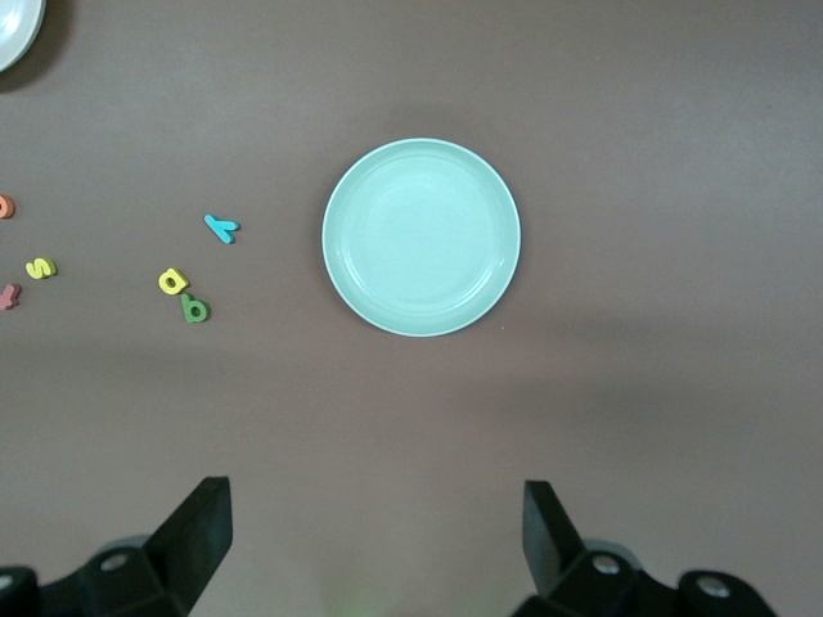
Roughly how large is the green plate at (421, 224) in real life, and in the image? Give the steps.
Actual span ~ 19.8 cm
Opposite edges: (421, 139), (421, 336)
Span in the image = 336 - 139 = 197 px
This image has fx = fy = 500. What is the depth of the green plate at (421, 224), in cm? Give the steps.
Distance = focal length * actual span / span in the image = 500 * 19.8 / 197 = 50.3 cm
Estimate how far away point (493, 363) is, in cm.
55.5
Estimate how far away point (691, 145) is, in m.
0.501
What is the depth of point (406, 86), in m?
0.490
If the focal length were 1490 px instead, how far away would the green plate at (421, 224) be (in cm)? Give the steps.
Distance = focal length * actual span / span in the image = 1490 * 19.8 / 197 = 149.8 cm
